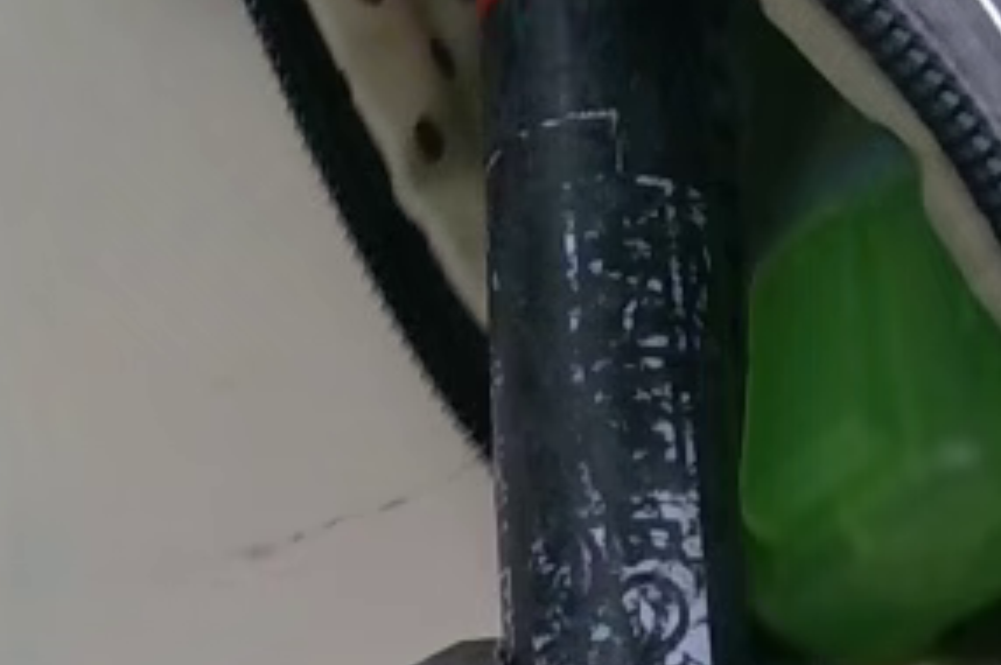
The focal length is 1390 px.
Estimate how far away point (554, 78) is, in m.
0.10
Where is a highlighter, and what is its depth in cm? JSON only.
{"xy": [901, 425], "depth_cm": 10.5}
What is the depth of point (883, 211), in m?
0.10
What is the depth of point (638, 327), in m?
0.10
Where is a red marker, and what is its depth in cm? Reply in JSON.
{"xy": [617, 547], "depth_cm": 9.1}
